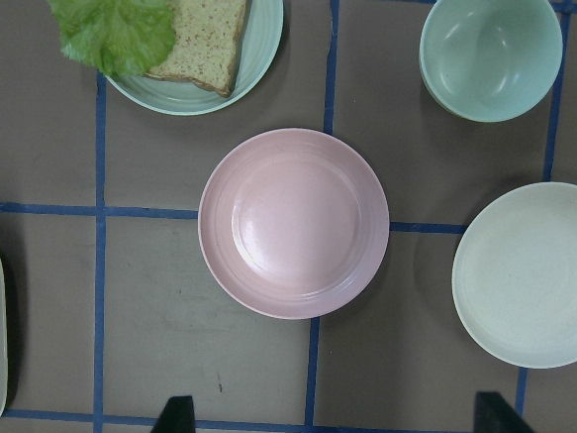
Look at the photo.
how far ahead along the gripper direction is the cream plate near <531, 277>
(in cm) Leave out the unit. 34
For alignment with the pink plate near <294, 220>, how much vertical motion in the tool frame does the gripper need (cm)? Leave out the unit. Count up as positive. 4
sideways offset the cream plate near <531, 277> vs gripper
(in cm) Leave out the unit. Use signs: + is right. 25
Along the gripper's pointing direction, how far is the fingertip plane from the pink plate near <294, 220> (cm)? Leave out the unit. 34
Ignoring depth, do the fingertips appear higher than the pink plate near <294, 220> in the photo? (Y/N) N
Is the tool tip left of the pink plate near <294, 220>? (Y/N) N
